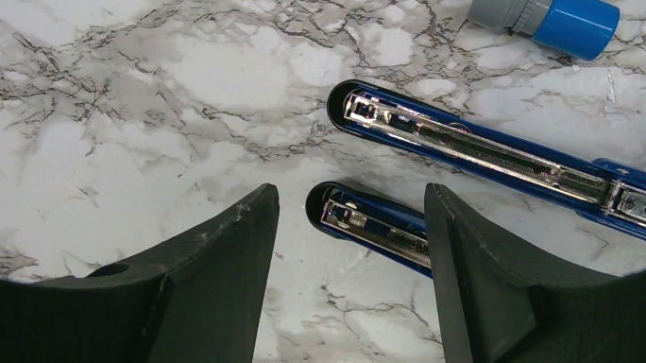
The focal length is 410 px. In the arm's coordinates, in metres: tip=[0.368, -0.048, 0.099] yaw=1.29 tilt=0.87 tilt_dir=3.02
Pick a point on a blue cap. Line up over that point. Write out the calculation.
Blue cap: pixel (546, 8)
Spot straight below the gripper: (385, 171)
Gap right in the image ≈ 0.078 m
Gap up in the image ≈ 0.079 m
Image right, in the arm's axes = (cos(yaw), sin(yaw)) = (cos(1.29), sin(1.29)) = (0.277, 0.961)
Image up, in the arm's axes = (-sin(yaw), cos(yaw)) = (-0.961, 0.277)
Move = gap right × image right + gap up × image up = 0.078 × (0.277, 0.961) + 0.079 × (-0.961, 0.277) = (-0.054, 0.097) m
Target = tip + move = (0.368, -0.048) + (-0.054, 0.097) = (0.314, 0.049) m
Length of the move = √((-0.054)² + 0.097²) = 0.111 m
Lined up to begin with (within 0.02 m)? 0.111 ≥ 0.02, so no
